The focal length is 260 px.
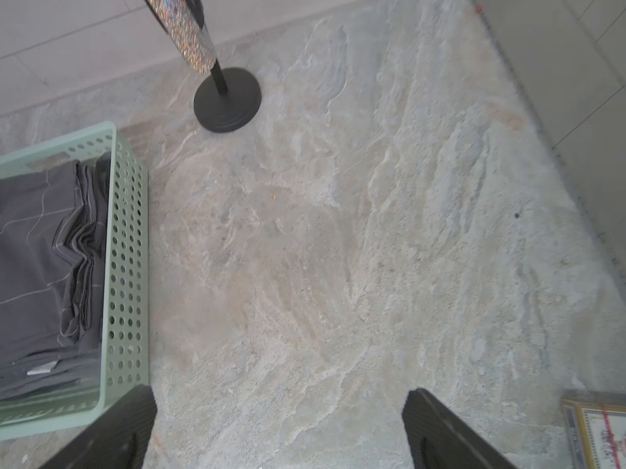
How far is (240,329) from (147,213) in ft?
0.73

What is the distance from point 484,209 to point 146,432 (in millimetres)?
379

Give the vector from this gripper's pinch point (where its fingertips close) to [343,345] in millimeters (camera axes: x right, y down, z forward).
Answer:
(43, 64, 208)

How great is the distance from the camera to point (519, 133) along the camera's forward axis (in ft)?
1.23

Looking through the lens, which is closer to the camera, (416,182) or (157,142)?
(416,182)

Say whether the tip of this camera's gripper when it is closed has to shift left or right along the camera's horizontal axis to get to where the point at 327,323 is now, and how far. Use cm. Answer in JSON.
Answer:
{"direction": "right", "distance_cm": 2.6}

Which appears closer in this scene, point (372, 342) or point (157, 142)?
point (372, 342)

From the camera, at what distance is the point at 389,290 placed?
1.041 ft

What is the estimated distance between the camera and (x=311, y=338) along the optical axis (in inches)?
11.99

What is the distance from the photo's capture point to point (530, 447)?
0.26m

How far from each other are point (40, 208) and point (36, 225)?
0.02 m

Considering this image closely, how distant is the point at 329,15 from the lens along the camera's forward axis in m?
0.48

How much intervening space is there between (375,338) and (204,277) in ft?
0.73

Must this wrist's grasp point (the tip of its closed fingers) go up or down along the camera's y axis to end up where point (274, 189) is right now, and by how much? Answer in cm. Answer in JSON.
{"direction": "up", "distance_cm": 11.2}

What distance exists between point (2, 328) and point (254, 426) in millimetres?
310

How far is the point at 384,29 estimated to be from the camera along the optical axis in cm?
45.4

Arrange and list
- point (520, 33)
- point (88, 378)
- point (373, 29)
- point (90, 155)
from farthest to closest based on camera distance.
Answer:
point (373, 29) > point (520, 33) > point (90, 155) > point (88, 378)

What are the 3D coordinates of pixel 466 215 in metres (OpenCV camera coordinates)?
(0.180, -0.020, 0.342)

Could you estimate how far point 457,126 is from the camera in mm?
384

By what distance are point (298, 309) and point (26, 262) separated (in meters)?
0.33

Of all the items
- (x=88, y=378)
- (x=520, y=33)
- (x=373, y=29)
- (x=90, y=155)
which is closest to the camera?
(x=88, y=378)

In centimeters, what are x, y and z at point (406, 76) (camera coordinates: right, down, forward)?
(13.4, -21.7, 41.8)

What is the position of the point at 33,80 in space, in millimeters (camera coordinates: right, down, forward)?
(-513, -265, 430)

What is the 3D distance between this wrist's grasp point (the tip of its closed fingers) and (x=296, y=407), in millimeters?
228

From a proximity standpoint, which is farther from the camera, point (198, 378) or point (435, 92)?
point (435, 92)

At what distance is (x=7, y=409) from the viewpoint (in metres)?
0.28

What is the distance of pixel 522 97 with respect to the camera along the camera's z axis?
1.289 feet
